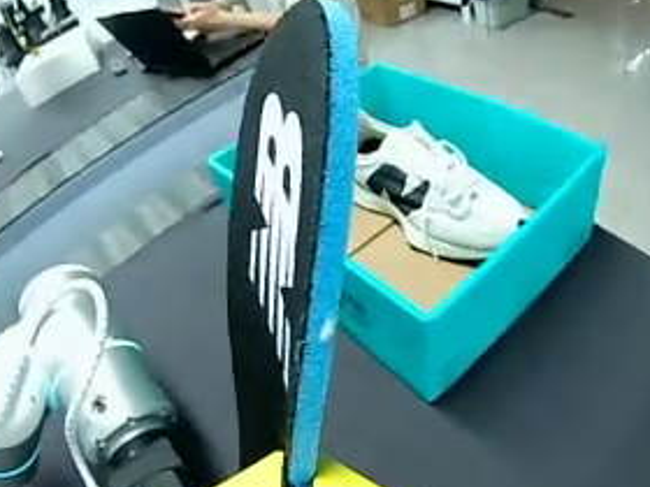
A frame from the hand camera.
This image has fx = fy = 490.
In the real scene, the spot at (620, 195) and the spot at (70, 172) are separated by 1.869 m, point to point.
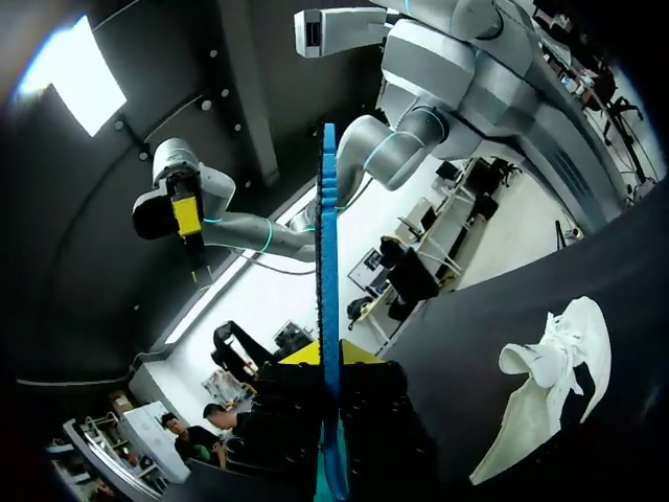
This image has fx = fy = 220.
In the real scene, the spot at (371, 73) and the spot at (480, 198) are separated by 3.040 m, point to point.
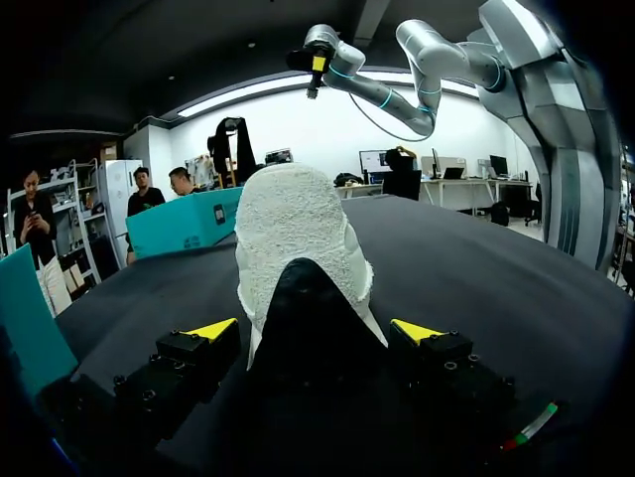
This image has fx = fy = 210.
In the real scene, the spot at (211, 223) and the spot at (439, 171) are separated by 3.379 m, point to point.
